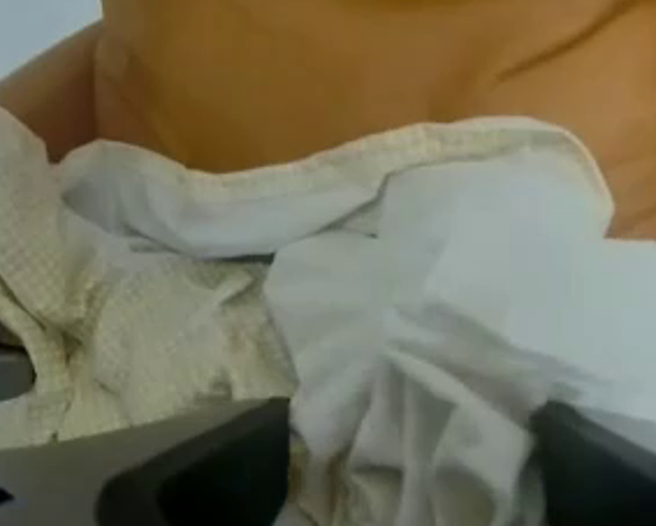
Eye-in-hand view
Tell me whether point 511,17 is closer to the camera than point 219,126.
yes

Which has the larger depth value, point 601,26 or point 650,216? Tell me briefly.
I'd go with point 650,216.

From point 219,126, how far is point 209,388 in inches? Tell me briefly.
Somewhere around 5.4 in.

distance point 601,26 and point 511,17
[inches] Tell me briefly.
Around 2.0 in, point to point.

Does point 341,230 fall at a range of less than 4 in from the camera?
no

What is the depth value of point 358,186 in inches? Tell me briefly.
Somewhere near 6.3 in.

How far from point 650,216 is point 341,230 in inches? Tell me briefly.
Roughly 7.0 in.

